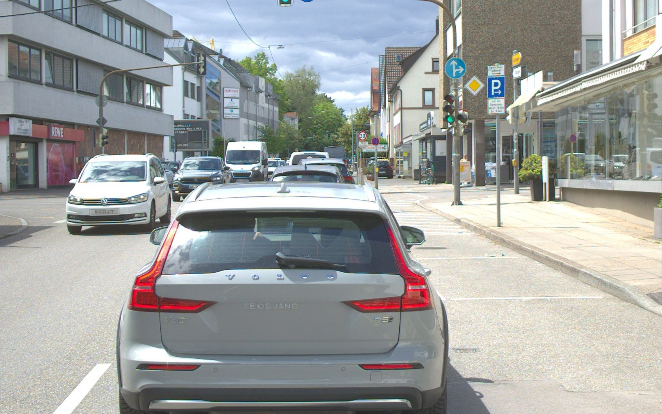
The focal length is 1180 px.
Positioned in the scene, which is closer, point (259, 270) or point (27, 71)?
point (259, 270)

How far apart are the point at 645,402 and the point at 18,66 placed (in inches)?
1988

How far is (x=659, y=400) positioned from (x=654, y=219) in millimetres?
15307

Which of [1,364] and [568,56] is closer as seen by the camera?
[1,364]

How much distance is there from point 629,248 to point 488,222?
7.03 m

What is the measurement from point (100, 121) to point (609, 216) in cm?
4450

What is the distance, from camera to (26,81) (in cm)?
5451

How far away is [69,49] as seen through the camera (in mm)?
60767

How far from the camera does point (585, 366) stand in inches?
367

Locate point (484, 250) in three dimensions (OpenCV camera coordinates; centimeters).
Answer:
(265, 81, 2002)

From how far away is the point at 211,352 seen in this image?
19.1 feet

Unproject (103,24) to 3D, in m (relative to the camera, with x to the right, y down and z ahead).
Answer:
(-13.01, -10.26, 68.34)

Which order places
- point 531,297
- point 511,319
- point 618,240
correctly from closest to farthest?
1. point 511,319
2. point 531,297
3. point 618,240

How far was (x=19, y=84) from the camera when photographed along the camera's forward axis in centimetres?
5429

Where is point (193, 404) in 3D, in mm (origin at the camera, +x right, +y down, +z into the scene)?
(-662, 983, 5794)

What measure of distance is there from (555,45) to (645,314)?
1535 inches

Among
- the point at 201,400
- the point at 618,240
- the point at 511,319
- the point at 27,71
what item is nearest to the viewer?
the point at 201,400

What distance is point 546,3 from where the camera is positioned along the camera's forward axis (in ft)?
164

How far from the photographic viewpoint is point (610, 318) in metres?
12.0

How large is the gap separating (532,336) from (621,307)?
7.83 ft

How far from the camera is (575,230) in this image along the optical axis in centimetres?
2258

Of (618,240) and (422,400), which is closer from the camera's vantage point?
(422,400)

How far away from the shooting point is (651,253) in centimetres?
1727
